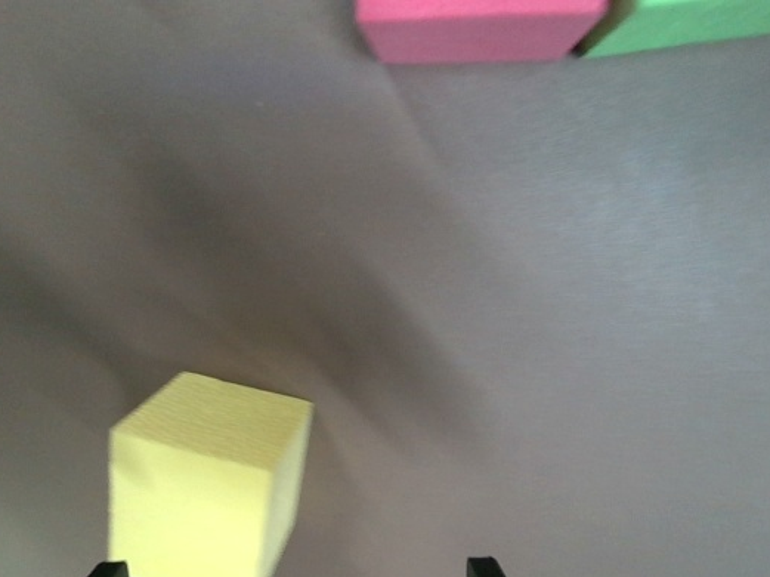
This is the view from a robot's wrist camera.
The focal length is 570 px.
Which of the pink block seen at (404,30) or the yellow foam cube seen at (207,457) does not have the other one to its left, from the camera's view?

The yellow foam cube

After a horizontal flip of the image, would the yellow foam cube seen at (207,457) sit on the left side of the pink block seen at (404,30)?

No

